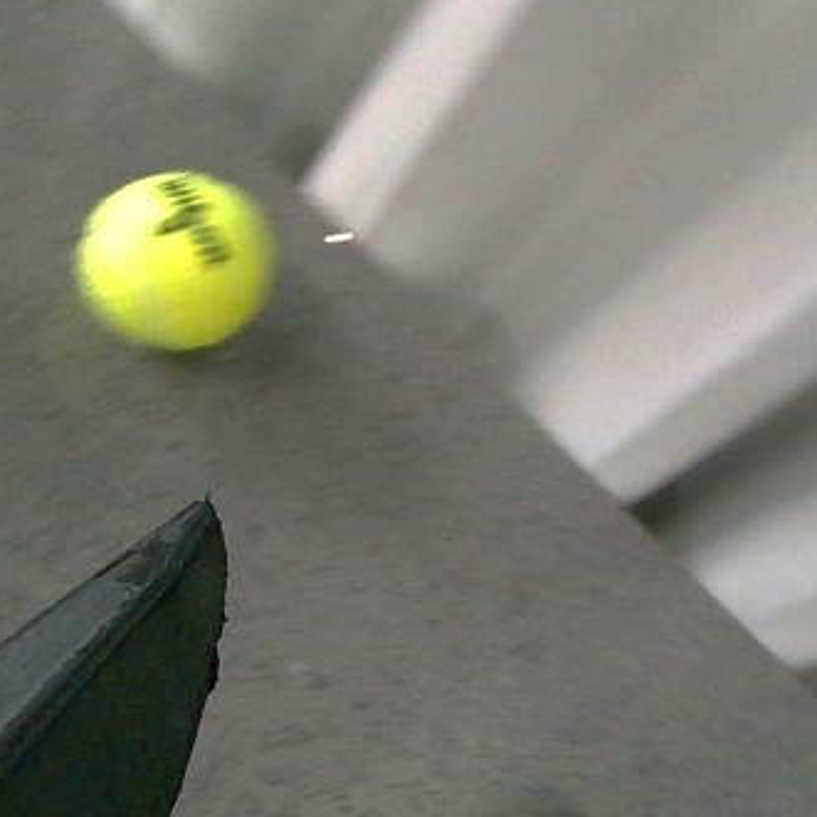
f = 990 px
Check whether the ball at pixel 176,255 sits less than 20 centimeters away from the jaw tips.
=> No.
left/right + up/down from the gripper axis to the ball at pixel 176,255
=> 14.3 centimeters left, 9.2 centimeters down.
